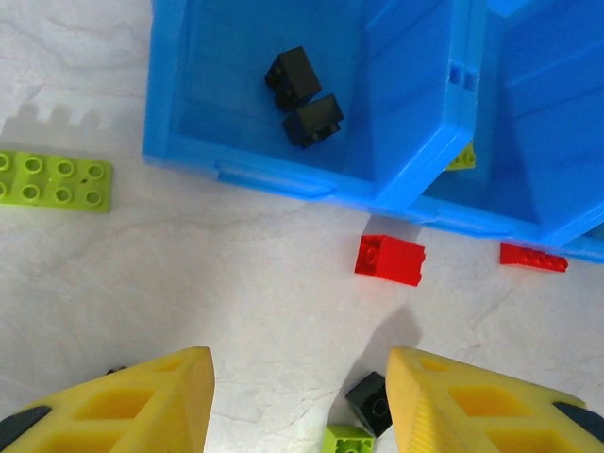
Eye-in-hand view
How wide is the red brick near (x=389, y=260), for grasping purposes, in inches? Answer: Approximately 1.2 inches.
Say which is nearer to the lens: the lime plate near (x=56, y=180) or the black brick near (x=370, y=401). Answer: The lime plate.
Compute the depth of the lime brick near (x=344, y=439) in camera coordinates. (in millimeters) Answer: Approximately 260 millimeters.
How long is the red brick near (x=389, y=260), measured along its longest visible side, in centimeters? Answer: Approximately 5.0 centimeters.
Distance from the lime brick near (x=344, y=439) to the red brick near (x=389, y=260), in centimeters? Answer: Approximately 13.1 centimeters.
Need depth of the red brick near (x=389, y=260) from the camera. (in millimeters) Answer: Approximately 269 millimeters.
